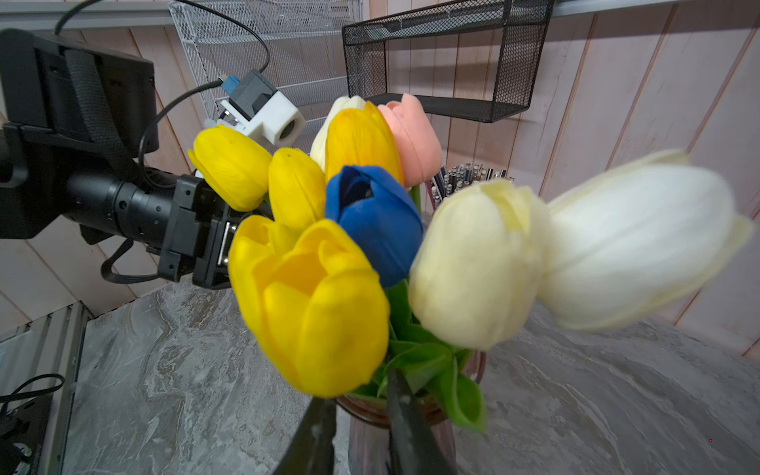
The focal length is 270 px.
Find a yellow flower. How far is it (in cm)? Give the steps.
Location: (230, 160)
Edge pixels: (211, 186), (255, 142)
Size in pixels = sqrt((255 - 211)^2 + (186 - 142)^2) = 62 px
Actual size: about 3.2 cm
Depth = focal length * actual size / size in pixels = 270 * 3.2 / 62 = 13.9 cm
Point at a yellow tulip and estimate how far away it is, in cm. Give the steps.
Location: (360, 135)
Edge pixels: (326, 140), (395, 144)
Size in pixels = sqrt((395 - 326)^2 + (144 - 140)^2) = 69 px
Actual size: about 2.9 cm
Depth = focal length * actual size / size in pixels = 270 * 2.9 / 69 = 11.3 cm
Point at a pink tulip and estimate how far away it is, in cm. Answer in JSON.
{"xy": [405, 116], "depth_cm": 12.9}
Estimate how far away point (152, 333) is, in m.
0.459
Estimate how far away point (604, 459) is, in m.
0.268
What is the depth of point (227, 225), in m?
0.169
